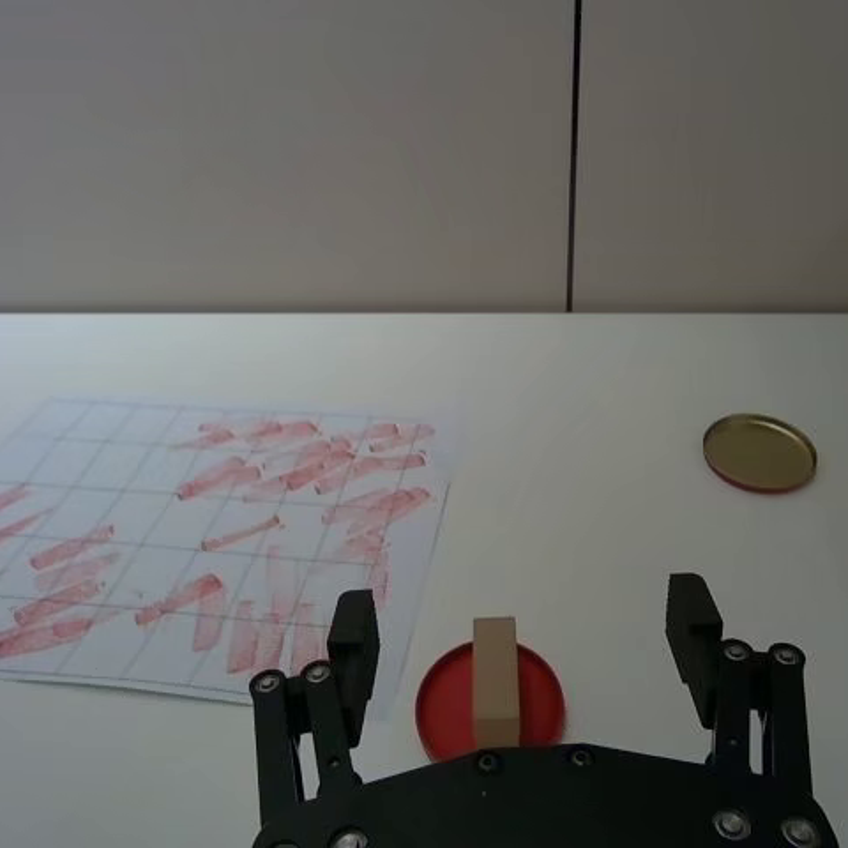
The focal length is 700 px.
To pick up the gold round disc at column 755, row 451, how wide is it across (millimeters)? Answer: 71 mm
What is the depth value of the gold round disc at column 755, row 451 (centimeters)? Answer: 44.1 cm
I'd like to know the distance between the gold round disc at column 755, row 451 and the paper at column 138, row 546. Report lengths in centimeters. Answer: 37.2 cm
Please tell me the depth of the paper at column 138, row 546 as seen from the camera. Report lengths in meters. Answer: 0.387 m
